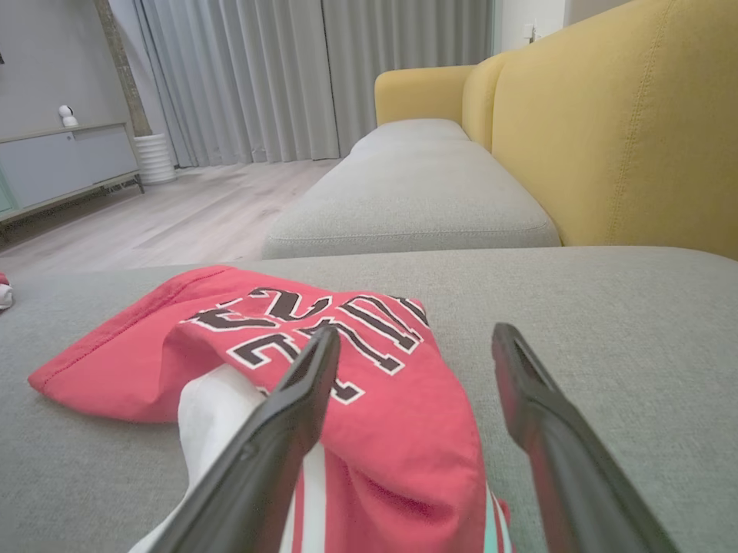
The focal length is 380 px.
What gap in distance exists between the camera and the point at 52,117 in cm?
271.9

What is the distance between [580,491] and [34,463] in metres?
0.300

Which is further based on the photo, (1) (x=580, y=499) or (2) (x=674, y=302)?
(2) (x=674, y=302)

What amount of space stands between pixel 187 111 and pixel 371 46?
1.818 metres

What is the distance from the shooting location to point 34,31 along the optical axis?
257.7 cm

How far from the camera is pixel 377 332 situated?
211mm

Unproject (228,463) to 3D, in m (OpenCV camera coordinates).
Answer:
(-0.025, 0.034, 0.068)

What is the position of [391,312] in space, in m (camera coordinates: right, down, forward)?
(0.014, 0.022, 0.231)

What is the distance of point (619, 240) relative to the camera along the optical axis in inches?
22.21

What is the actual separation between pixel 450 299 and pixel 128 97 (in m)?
3.784

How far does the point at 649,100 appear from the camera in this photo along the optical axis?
0.481 m

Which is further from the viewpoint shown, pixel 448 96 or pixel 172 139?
pixel 172 139

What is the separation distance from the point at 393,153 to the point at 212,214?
54.93 inches

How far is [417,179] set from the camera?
0.887 m

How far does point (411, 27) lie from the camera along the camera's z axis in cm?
332.0

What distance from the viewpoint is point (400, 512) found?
0.421 feet

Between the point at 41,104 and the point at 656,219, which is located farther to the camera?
the point at 41,104

